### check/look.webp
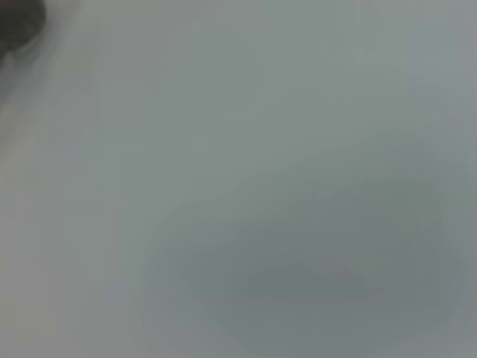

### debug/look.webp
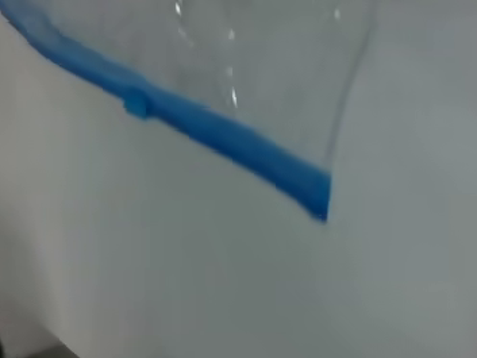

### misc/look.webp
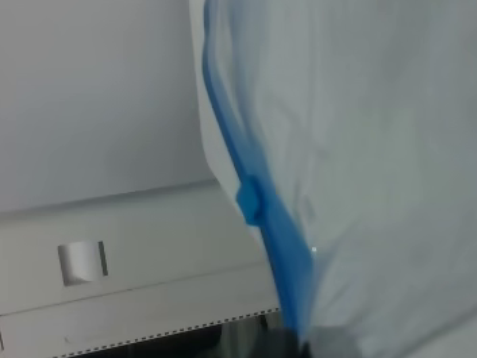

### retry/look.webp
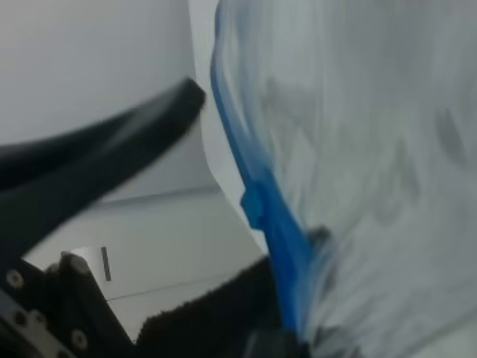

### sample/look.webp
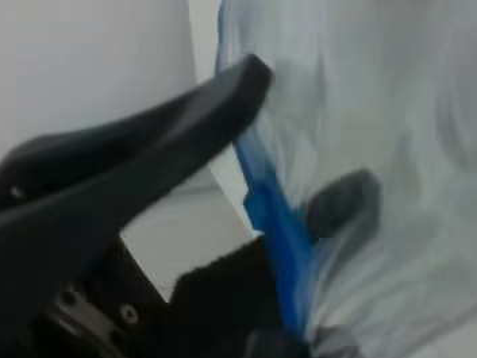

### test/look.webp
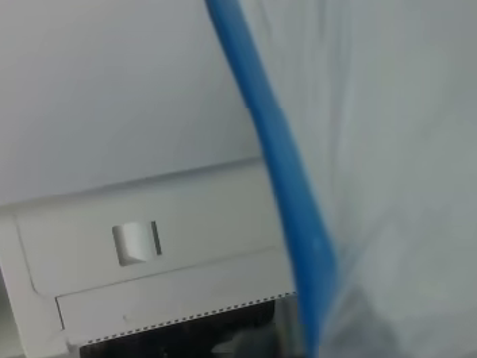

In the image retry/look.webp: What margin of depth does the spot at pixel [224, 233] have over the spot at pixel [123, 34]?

487 mm

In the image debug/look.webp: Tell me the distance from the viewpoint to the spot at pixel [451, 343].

260 mm

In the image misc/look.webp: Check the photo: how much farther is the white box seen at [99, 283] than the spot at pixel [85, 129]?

460 mm

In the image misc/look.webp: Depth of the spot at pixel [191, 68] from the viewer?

762 mm

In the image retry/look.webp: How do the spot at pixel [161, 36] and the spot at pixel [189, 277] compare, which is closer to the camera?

the spot at pixel [161, 36]

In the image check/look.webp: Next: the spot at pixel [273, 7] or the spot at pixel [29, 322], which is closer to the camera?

the spot at pixel [29, 322]

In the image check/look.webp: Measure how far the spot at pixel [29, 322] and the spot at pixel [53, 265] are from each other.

37 mm

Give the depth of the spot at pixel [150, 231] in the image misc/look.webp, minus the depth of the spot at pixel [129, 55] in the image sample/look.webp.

457 mm

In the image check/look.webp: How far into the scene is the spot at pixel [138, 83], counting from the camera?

553 mm

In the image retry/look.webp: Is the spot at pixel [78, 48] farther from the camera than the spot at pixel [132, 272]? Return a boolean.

false

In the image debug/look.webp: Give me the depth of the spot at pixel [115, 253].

443 mm

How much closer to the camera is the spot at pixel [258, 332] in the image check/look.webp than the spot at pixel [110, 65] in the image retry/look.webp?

330 mm

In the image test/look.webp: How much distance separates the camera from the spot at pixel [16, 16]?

711 mm

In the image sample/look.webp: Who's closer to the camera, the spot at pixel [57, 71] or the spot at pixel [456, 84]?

the spot at pixel [456, 84]

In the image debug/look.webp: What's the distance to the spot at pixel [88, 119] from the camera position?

430 mm

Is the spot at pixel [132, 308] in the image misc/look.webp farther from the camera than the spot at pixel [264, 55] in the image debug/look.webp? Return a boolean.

true

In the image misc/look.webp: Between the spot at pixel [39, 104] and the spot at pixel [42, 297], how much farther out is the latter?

476 mm

